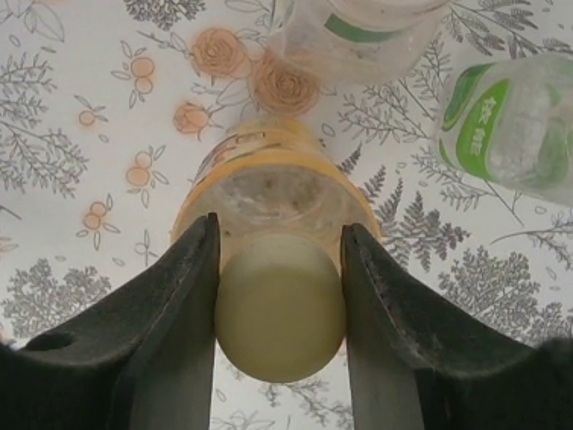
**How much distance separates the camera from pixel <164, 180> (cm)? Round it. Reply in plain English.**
The camera is 34 centimeters from pixel <164, 180>.

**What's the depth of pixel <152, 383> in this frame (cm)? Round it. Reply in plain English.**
7 centimeters from the camera.

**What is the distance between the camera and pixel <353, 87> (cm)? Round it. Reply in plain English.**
The depth is 33 centimeters.

